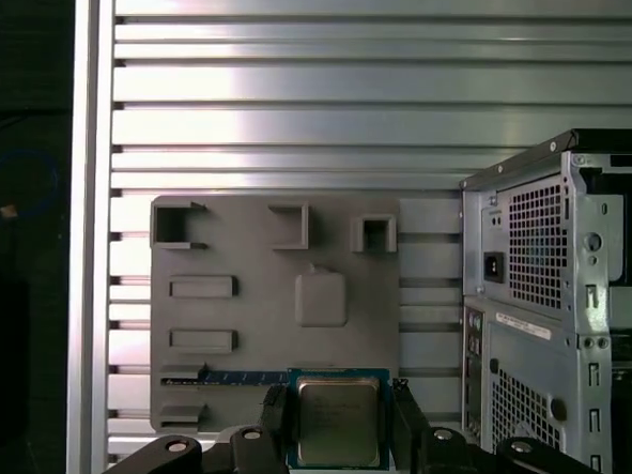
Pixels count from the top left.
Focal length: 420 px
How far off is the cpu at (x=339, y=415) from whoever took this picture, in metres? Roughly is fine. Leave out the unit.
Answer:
0.15
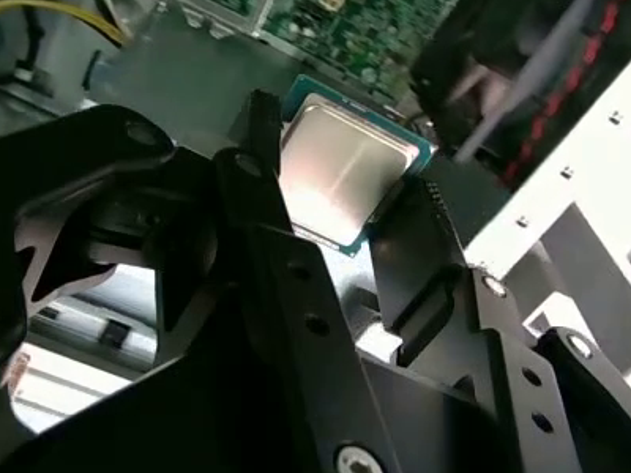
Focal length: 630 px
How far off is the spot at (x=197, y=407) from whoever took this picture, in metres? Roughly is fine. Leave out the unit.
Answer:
0.07
